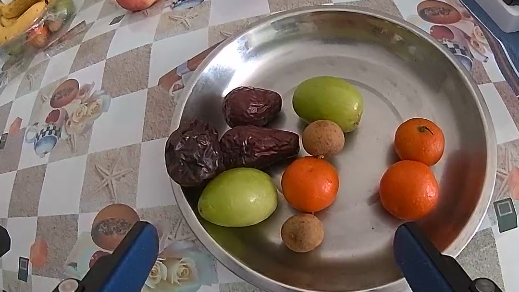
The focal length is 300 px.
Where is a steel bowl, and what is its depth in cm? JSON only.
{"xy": [404, 74], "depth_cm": 23.7}
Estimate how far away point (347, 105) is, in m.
0.20
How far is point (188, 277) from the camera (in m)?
0.19
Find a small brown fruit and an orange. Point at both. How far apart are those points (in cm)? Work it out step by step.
Small brown fruit: pixel (300, 233), depth: about 17.4 cm
Orange: pixel (308, 181), depth: about 18.0 cm
Gap in the image plane: about 3.2 cm
Depth gap = 18.0 - 17.4 = 0.6 cm
Distance = sqrt(gap in the image plane^2 + depth gap^2) = sqrt(3.2^2 + 0.6^2) = 3.3 cm
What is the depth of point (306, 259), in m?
0.18
